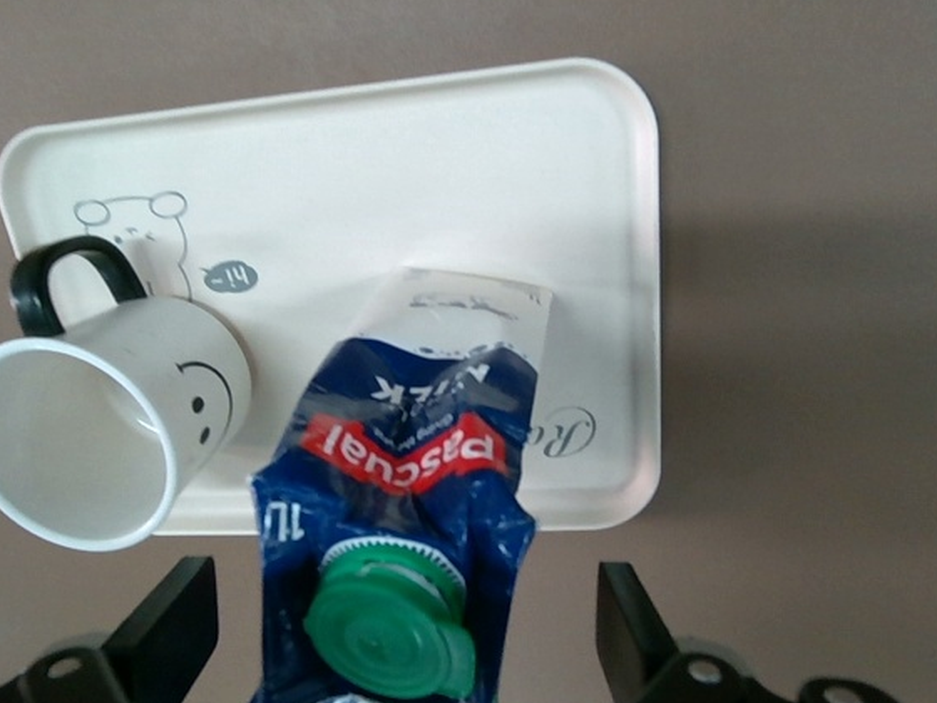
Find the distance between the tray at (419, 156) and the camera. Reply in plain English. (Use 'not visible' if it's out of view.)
Maybe 28.6cm.

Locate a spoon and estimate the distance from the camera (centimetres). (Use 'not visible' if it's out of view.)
not visible

